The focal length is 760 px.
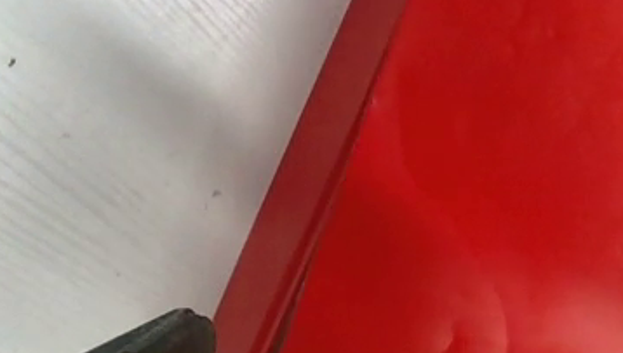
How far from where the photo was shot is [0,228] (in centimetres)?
30.5

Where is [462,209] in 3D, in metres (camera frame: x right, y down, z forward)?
(0.048, 0.010, 0.234)

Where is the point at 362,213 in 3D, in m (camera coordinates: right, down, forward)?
(0.017, 0.012, 0.242)

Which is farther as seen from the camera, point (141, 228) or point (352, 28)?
point (141, 228)

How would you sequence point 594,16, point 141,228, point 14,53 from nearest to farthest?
point 594,16 → point 14,53 → point 141,228

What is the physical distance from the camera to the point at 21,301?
314mm

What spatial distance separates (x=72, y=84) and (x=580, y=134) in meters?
0.18

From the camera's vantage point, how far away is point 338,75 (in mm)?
285

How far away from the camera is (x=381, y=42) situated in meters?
0.24

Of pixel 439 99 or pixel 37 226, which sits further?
pixel 37 226

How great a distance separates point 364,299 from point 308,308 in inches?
0.77

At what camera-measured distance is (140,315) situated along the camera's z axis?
0.33m

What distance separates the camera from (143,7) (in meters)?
0.30

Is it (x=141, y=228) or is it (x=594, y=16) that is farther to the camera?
(x=141, y=228)

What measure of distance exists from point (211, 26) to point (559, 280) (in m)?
0.17

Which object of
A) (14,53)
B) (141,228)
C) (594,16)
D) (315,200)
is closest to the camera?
(594,16)

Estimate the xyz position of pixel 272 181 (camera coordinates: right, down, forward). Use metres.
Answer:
(-0.015, 0.003, 0.328)

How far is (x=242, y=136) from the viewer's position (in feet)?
1.05

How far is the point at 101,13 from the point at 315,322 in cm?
13.7

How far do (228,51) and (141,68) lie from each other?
0.03m

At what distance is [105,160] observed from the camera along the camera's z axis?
1.013 ft

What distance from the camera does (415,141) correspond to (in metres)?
0.24

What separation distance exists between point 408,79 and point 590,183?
0.215ft
